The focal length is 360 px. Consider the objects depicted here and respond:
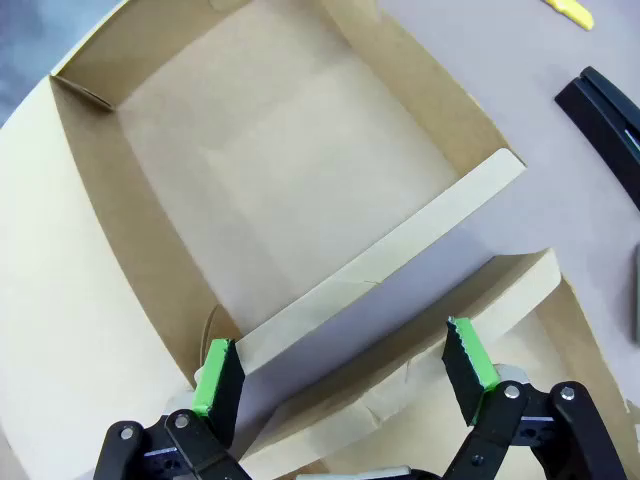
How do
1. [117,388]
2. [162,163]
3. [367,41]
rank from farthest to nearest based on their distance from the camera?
1. [162,163]
2. [367,41]
3. [117,388]

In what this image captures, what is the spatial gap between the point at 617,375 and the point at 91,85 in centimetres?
48.3

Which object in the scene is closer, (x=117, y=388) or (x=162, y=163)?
(x=117, y=388)

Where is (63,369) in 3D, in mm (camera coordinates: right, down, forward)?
(-142, 69, 157)

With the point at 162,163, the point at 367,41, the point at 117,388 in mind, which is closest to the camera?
the point at 117,388

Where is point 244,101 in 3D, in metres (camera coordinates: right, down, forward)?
(-0.057, -0.109, 0.256)

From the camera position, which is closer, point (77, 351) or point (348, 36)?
point (77, 351)

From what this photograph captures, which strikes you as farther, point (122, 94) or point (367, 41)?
point (122, 94)

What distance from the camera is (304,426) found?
5.76 inches

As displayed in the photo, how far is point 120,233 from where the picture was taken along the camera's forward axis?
18.4 cm

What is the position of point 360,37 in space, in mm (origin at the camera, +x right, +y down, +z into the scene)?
(27, -140, 217)

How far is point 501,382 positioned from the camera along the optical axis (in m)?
0.095

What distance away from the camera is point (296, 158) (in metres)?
0.248

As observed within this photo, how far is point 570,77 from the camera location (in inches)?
8.88

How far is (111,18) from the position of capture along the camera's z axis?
0.188 m

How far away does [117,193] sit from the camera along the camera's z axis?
20.6 cm

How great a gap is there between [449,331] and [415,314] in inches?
4.00

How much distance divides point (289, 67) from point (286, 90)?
0.067ft

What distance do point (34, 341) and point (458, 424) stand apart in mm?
281

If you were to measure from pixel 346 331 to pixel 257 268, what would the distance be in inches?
2.92

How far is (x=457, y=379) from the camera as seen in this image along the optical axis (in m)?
0.118

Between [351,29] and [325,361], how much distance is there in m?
0.228

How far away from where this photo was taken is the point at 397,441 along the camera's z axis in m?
0.226
